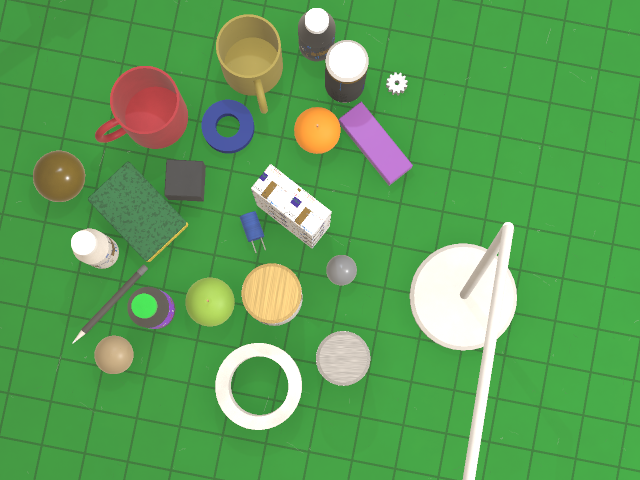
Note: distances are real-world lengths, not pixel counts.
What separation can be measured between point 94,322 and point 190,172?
23.3 cm

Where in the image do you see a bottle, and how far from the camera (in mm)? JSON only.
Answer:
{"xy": [151, 308], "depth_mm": 1532}

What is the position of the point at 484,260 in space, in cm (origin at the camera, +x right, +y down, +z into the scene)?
(19.0, 2.4, 146.0)

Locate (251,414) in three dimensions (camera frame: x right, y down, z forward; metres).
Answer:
(-0.088, 0.224, 1.620)

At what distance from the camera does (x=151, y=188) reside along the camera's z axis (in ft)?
5.38

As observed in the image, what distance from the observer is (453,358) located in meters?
1.65

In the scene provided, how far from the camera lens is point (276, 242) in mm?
1661

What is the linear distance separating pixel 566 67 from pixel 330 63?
34.5cm

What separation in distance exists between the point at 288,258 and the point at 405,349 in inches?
7.64

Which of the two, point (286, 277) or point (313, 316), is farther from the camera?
point (313, 316)

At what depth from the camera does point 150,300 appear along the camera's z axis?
153.3 centimetres

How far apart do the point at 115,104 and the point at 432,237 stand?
1.461ft

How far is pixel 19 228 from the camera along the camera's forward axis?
1.66 meters

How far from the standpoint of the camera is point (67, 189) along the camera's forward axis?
1.61 m

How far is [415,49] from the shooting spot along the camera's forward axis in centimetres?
168.7

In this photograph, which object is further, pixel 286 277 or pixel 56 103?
pixel 56 103

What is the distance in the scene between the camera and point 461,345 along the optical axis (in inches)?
64.24

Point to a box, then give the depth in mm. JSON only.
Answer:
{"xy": [291, 206], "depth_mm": 1492}
